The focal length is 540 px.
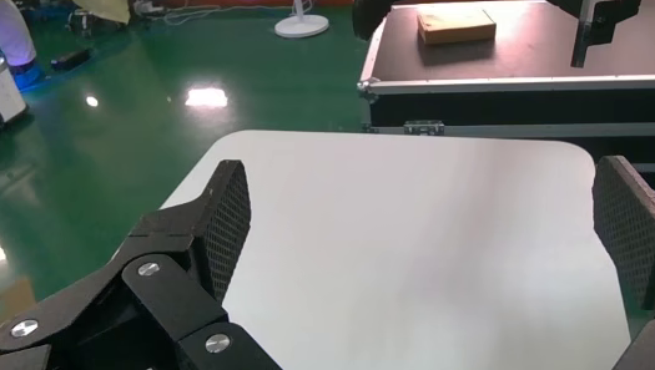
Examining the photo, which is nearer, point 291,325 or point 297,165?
point 291,325

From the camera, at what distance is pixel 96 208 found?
211.9 centimetres

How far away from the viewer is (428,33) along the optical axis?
1798mm

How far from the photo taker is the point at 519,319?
0.532 meters

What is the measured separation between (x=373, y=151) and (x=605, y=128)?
1.072 m

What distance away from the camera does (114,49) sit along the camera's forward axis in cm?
336.4

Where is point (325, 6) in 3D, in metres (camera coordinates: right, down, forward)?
(-0.013, -1.246, 3.733)

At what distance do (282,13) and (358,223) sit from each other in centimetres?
335.7

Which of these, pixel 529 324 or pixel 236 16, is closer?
pixel 529 324

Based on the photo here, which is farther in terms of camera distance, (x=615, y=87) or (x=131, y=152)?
(x=131, y=152)

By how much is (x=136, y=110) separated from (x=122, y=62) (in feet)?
2.065

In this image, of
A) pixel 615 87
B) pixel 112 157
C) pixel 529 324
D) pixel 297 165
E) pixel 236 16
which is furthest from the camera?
pixel 236 16

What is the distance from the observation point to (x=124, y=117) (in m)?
2.669

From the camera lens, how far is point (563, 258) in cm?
58.5

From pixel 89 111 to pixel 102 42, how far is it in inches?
36.27

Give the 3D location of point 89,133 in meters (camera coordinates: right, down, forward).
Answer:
(-1.071, -0.237, 2.571)

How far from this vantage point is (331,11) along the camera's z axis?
3773mm

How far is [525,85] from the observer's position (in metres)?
1.512

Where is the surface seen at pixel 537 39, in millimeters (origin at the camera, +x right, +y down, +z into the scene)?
(713, -496, 1753)

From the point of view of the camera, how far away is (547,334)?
20.25 inches

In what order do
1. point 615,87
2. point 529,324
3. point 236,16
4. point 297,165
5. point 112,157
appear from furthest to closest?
1. point 236,16
2. point 112,157
3. point 615,87
4. point 297,165
5. point 529,324

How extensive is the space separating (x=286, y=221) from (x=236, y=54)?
2.697 metres

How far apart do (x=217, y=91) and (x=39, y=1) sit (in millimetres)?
2157
